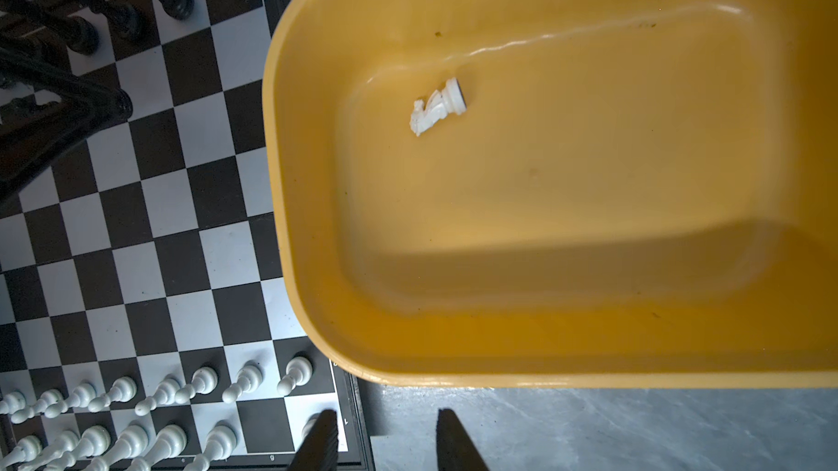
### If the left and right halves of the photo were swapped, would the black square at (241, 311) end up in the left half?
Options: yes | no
no

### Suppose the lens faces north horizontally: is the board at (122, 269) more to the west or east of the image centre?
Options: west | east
west

